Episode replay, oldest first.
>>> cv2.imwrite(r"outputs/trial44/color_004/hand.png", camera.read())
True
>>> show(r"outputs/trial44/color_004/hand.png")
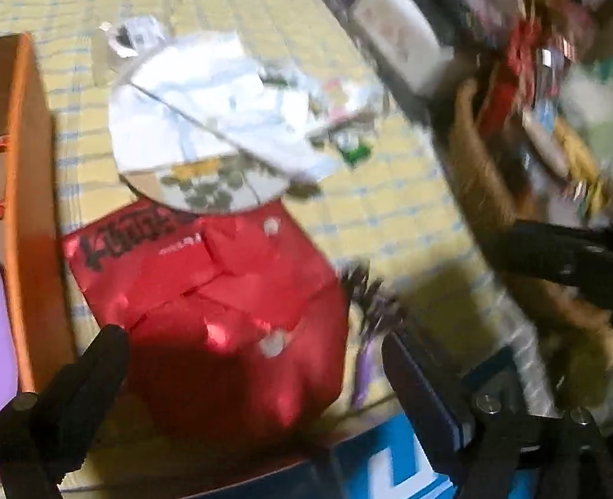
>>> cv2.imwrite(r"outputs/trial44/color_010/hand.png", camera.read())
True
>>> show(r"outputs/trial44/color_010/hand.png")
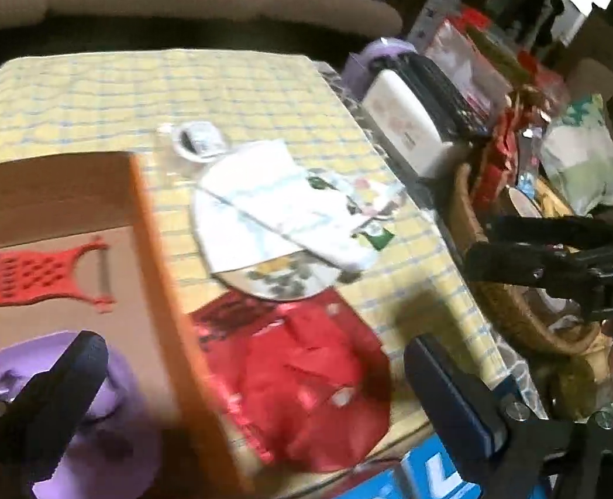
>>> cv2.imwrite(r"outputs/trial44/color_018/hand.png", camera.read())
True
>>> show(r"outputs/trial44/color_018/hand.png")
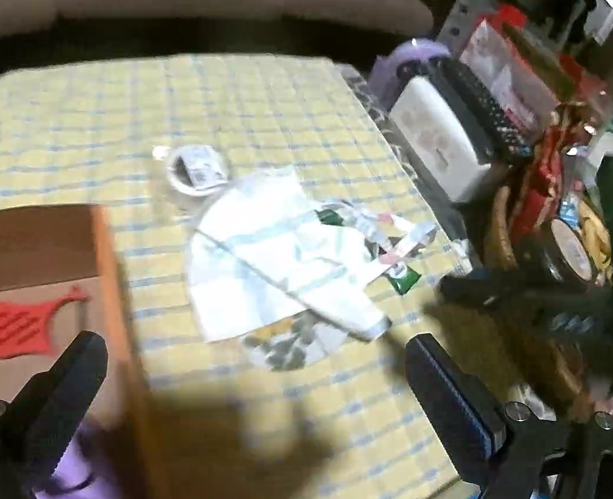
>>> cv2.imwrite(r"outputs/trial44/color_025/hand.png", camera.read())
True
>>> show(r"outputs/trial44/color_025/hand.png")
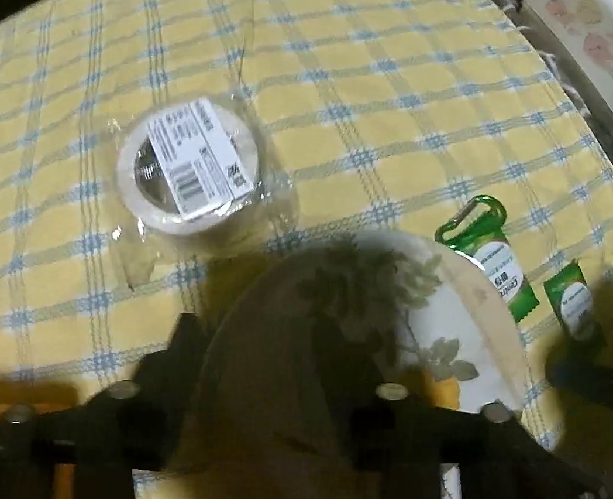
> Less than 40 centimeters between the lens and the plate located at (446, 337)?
Yes
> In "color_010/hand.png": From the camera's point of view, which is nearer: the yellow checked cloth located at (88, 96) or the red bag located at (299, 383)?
The red bag
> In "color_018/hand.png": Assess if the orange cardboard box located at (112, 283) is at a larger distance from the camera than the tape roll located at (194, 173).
No
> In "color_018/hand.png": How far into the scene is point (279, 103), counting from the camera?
Approximately 47 centimeters
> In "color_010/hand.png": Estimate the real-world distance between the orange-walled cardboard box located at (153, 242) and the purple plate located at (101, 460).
Approximately 16 centimeters
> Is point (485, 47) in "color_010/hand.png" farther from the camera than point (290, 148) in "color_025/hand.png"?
Yes
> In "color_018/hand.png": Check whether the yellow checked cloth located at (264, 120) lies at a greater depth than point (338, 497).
Yes
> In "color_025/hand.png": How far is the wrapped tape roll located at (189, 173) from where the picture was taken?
Approximately 14 centimeters
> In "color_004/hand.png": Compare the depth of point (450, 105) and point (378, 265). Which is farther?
Point (450, 105)
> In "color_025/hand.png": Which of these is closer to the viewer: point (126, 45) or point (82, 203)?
Point (82, 203)
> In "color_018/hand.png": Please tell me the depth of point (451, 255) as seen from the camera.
Approximately 42 centimeters
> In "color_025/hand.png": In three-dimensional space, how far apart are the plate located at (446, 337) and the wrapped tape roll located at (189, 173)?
Approximately 13 centimeters
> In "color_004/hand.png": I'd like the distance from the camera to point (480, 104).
Approximately 39 centimeters
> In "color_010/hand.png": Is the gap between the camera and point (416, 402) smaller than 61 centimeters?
Yes
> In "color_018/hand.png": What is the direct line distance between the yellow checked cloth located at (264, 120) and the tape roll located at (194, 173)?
Approximately 16 centimeters
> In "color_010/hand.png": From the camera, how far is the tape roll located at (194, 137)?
Approximately 37 centimeters
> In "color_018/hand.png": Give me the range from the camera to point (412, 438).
Approximately 28 centimeters
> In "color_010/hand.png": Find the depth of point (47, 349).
Approximately 21 centimeters
